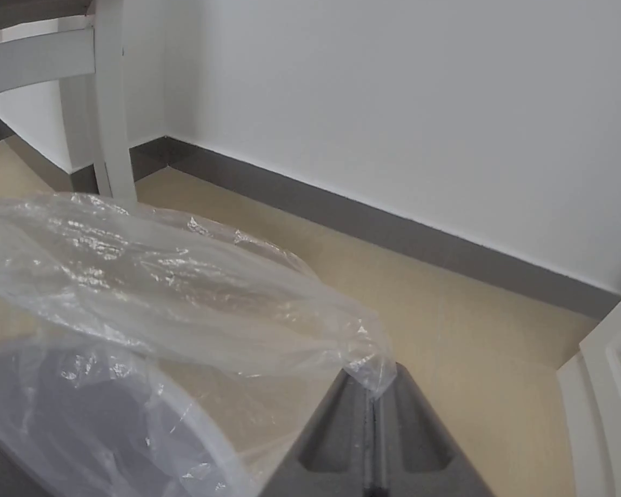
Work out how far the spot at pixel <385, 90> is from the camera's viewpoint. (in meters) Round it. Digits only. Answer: 0.44
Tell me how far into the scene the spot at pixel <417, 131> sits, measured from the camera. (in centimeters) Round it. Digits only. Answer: 46
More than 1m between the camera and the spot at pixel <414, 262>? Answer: No
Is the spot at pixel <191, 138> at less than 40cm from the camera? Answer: No
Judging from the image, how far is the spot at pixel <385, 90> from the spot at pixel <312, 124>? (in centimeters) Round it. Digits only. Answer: 16
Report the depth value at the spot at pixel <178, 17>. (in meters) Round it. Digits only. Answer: 0.52
